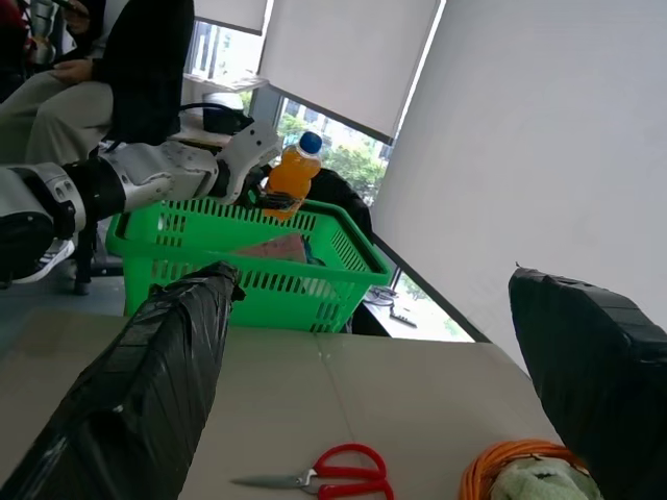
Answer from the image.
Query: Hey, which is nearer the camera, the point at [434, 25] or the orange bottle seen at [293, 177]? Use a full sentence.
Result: Between the point at [434, 25] and the orange bottle seen at [293, 177], the one that comes first in depth is the orange bottle seen at [293, 177].
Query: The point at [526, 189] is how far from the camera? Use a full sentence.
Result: Measured from the camera, the point at [526, 189] is 83.2 cm away.
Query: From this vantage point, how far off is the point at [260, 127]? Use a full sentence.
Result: Seen from the camera, the point at [260, 127] lies at a depth of 46.8 cm.
